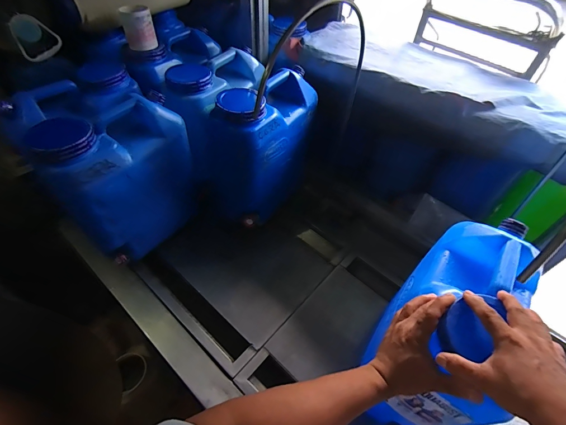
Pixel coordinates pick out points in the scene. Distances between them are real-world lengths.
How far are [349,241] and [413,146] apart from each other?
1.162ft

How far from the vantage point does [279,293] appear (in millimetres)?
1064

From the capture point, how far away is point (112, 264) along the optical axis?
863 millimetres

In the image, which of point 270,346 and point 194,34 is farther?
point 194,34

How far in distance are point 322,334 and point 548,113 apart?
75.4cm

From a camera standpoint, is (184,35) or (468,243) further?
(184,35)

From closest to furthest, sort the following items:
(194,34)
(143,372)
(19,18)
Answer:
(19,18), (143,372), (194,34)

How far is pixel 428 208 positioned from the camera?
2.886 ft

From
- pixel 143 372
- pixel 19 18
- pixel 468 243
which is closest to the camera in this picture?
pixel 468 243

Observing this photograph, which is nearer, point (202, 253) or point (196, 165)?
point (196, 165)

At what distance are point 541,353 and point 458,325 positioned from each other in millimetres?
85

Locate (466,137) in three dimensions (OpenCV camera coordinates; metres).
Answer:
(0.474, -0.193, 0.811)

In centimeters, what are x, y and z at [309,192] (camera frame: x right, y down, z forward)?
(8.6, -6.6, 101.1)

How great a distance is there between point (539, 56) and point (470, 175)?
0.391 metres

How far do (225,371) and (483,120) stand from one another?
0.839 m

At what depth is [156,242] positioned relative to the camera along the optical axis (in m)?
0.903

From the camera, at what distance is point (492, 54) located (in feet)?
3.916

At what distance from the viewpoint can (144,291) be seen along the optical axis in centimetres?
89.2

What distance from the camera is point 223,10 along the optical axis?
1139 mm

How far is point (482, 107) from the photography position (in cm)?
72.8

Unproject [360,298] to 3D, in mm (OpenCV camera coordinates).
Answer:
(226, 250, 913)

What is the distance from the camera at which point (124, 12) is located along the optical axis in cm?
81.6

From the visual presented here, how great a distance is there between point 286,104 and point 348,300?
58.2cm
